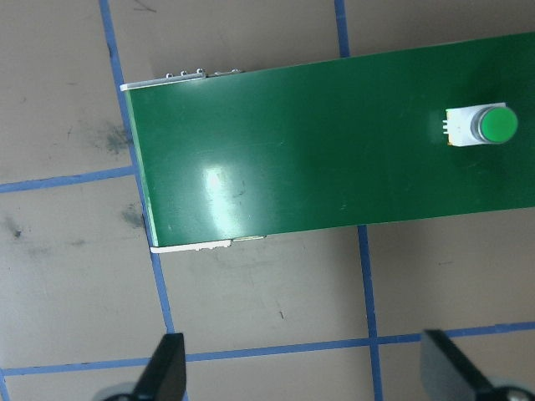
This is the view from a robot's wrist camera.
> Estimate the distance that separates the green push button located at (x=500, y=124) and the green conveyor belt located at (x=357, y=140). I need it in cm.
about 11.2 cm
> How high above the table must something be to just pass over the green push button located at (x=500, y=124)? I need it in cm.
about 11.9 cm
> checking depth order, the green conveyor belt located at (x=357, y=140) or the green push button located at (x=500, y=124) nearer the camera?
the green push button
